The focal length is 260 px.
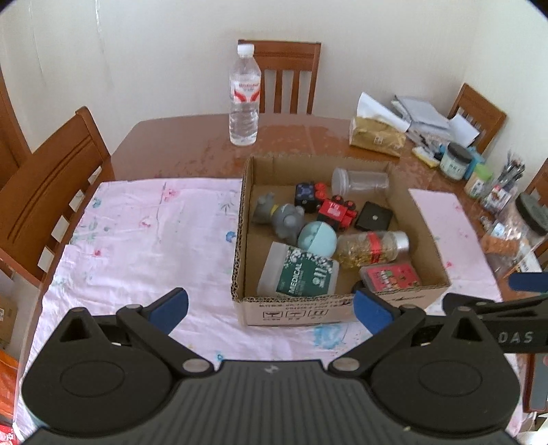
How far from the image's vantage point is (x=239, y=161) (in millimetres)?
496

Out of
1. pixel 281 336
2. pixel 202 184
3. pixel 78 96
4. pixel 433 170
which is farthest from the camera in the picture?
pixel 78 96

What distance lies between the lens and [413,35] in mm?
865

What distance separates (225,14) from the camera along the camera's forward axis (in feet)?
2.740

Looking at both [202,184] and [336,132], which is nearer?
[202,184]

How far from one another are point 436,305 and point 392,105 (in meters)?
1.165

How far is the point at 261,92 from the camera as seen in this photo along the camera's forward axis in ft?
3.619

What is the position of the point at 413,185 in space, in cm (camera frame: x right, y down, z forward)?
(30.3, -9.5, 47.7)

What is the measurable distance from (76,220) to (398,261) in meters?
0.547

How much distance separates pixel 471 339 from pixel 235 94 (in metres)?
0.503

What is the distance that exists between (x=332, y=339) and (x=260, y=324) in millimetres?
88

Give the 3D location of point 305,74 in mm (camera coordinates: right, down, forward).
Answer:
(167, -746, 1053)

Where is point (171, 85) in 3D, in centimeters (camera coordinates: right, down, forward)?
(-51.0, -73.8, 108.2)

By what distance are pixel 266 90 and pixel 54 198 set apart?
3.409 feet

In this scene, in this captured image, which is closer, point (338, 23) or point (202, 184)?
point (202, 184)

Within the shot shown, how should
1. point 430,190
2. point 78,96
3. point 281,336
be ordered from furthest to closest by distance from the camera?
point 78,96 → point 430,190 → point 281,336

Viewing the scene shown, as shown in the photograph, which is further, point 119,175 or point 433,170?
point 433,170

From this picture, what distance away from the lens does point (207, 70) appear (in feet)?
3.435

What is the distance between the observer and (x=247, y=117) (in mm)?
484

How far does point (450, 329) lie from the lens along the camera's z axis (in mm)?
67

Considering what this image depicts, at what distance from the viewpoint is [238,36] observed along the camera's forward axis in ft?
3.038

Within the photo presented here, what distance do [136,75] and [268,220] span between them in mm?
1237

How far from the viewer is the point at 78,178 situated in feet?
1.478
